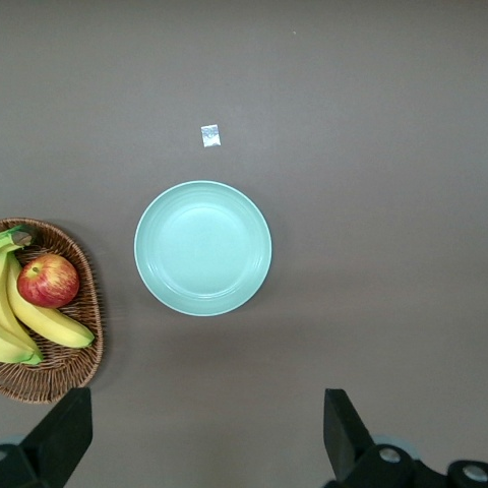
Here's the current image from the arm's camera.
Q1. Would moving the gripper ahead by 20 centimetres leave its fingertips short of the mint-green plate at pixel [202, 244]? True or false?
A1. true

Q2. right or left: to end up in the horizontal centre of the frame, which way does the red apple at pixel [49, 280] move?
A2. right

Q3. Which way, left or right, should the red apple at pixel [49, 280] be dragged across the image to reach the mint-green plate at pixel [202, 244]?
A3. right

